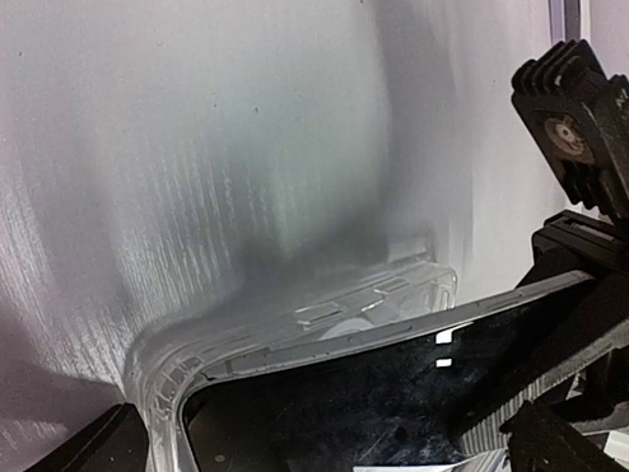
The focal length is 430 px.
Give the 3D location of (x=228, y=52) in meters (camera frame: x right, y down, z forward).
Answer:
(-0.021, -0.044, 0.098)

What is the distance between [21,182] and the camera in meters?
0.070

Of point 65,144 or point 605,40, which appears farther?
point 605,40

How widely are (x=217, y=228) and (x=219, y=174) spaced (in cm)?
1.3

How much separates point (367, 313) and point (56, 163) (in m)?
0.122

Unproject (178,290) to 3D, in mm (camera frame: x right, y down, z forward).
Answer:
(-33, 14, 103)

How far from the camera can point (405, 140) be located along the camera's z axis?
16.1 centimetres

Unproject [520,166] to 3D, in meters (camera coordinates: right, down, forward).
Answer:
(0.140, -0.047, 0.271)

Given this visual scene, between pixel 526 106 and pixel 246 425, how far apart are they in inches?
4.79

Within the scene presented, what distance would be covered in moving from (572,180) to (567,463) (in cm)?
9.3

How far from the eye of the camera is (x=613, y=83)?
94 mm

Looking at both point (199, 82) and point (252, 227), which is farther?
point (252, 227)

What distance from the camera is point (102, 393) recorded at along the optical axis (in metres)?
0.092

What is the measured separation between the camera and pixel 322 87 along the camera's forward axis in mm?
123

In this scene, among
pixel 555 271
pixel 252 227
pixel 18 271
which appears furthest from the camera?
pixel 555 271

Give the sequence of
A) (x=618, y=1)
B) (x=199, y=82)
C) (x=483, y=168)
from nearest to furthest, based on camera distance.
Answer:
1. (x=199, y=82)
2. (x=483, y=168)
3. (x=618, y=1)

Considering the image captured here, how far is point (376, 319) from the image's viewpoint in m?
0.169

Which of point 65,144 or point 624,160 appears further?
point 624,160

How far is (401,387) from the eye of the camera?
116mm

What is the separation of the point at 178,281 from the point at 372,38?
0.324ft

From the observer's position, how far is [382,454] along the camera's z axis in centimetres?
11.9

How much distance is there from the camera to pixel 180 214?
99mm

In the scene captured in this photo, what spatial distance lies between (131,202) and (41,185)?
0.069 ft
